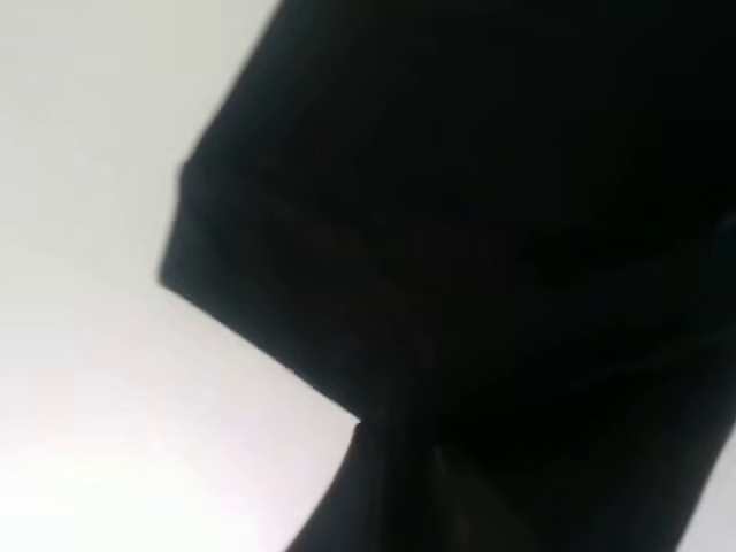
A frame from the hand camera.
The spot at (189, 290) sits 267 mm from the camera.
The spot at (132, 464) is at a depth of 270 mm.
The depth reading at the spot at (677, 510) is 246 mm.
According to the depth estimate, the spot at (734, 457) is 245 mm from the camera.
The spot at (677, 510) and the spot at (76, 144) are 257 mm apart.
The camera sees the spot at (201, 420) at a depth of 268 mm.
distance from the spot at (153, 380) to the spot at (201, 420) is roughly 24 mm
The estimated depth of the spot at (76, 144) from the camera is 271 mm.
